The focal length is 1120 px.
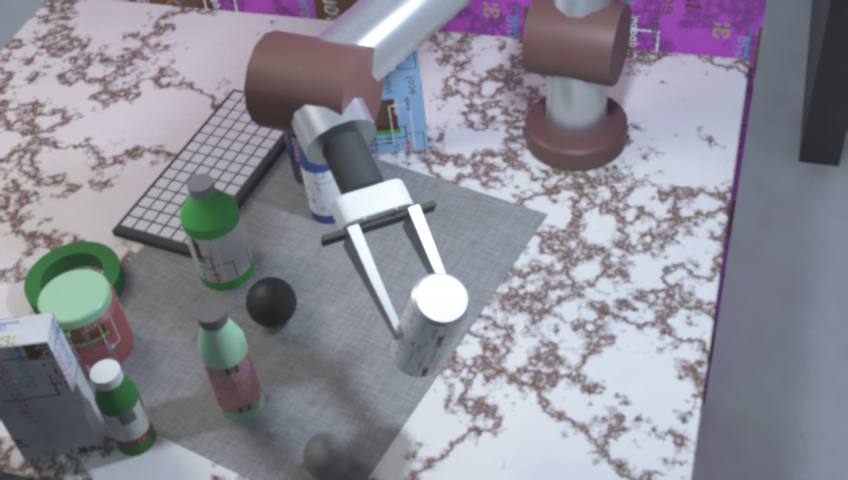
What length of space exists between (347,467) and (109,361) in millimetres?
261

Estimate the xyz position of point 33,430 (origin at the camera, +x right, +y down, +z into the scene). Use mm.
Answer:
(-405, 197, 1165)

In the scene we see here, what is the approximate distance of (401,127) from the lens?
146.4 centimetres

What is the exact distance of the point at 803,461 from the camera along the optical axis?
2035 millimetres

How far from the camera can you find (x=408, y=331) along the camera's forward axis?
3.363 feet

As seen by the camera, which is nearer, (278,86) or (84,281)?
(278,86)

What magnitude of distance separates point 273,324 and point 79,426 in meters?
0.24

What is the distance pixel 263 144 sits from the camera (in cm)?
150.5

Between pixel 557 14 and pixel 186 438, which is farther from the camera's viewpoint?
pixel 557 14

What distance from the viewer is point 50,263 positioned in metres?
1.37

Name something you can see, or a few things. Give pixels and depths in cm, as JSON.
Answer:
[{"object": "can", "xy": [430, 324], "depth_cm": 98.5}]

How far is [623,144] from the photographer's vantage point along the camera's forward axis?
1.45 metres

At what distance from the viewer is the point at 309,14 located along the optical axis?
68.12 inches

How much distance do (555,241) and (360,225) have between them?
35.2 cm

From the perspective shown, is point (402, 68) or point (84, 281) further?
point (402, 68)

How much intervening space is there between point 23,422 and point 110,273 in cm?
24.7

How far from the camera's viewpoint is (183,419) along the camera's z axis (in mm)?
1217

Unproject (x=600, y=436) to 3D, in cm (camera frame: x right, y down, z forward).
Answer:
(18.2, 20.2, 115.7)
